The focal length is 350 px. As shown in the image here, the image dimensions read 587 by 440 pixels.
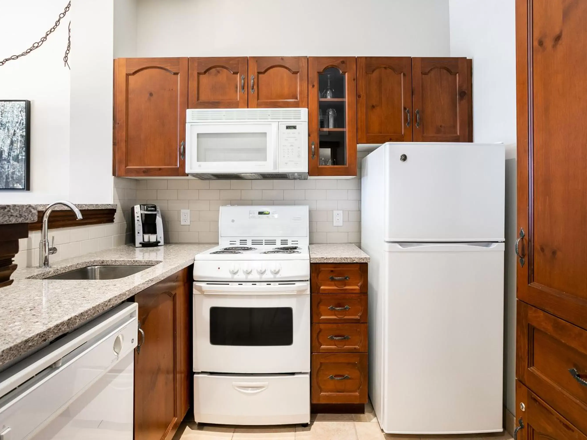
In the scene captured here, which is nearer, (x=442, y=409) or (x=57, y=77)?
(x=442, y=409)

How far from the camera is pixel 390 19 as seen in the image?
2.68 meters

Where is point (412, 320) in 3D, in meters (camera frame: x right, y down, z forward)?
(0.62, 0.52, 1.84)

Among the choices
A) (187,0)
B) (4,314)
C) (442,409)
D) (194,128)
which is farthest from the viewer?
(187,0)

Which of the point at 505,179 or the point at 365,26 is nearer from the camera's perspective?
the point at 505,179

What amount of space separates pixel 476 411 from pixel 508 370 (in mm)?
296

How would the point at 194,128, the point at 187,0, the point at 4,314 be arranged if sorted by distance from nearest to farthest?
the point at 4,314
the point at 194,128
the point at 187,0

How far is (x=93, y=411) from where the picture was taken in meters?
0.99

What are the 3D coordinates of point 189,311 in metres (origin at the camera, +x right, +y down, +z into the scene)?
(-0.58, 0.51, 1.95)

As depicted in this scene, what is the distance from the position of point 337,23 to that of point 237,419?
2.78 metres

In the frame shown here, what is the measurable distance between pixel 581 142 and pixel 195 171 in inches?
74.3

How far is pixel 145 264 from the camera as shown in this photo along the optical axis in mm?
1867

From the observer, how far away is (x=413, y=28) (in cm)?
268

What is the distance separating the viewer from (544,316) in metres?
1.04

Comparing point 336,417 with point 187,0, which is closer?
point 336,417

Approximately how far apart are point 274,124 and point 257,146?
0.56 feet

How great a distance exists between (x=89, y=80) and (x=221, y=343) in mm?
1897

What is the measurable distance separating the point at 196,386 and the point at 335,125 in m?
1.79

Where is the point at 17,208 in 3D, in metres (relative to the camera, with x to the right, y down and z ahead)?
(-0.36, -0.01, 0.45)

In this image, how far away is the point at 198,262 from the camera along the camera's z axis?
76.7 inches

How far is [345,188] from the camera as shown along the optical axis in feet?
8.67

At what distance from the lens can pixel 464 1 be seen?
7.78 feet

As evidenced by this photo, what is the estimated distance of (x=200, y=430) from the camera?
1951 millimetres
